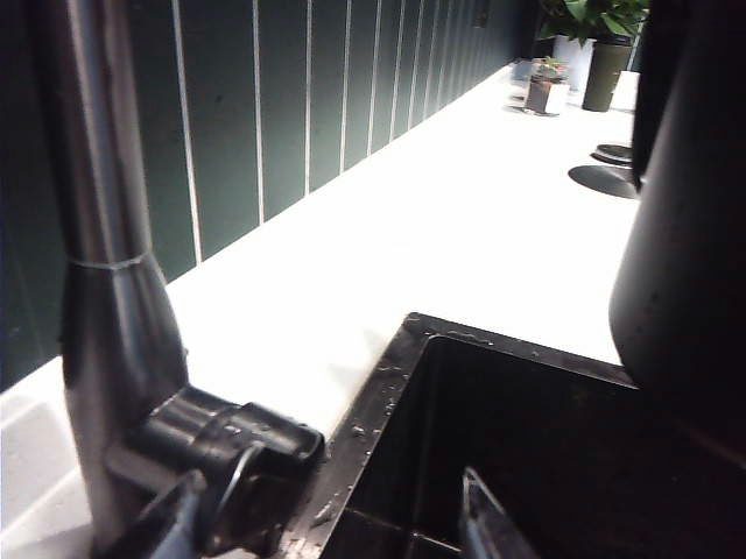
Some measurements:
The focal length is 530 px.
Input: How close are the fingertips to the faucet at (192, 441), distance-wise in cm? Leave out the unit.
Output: 10.1
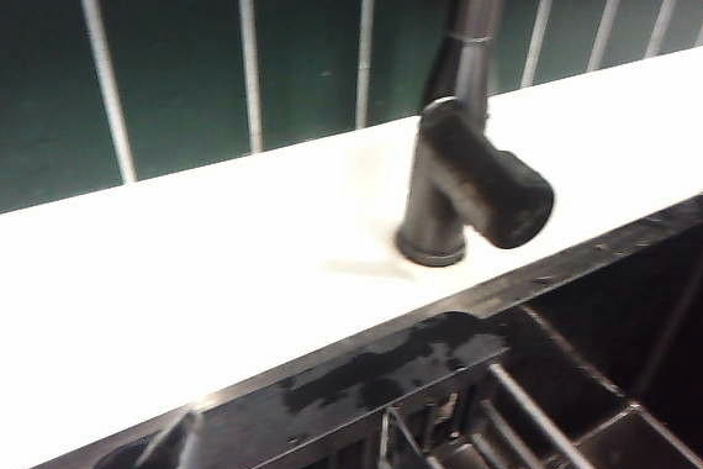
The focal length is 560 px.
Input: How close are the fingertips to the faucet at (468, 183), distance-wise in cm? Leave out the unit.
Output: 21.2
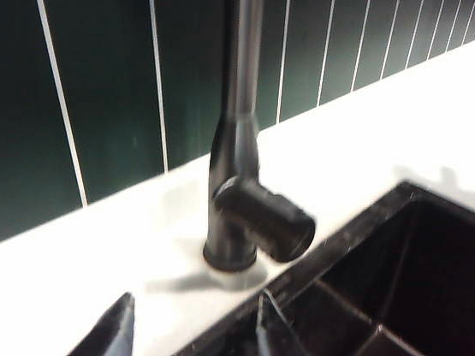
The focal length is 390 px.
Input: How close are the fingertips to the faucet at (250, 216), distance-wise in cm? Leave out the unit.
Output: 13.2
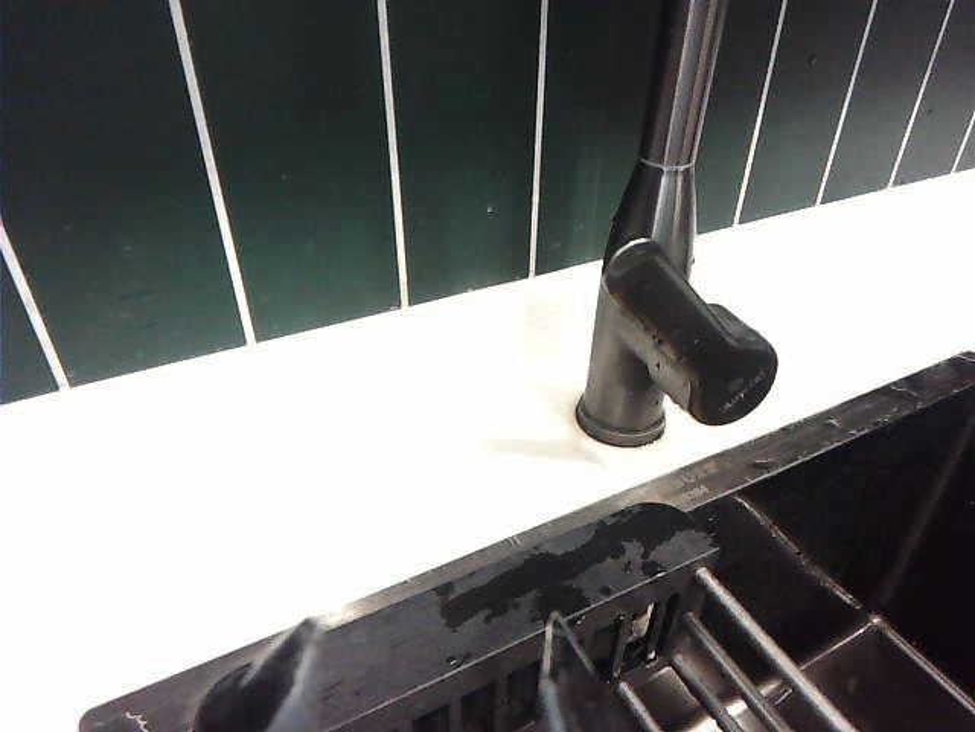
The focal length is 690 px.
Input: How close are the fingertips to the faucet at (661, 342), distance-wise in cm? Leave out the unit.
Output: 17.9
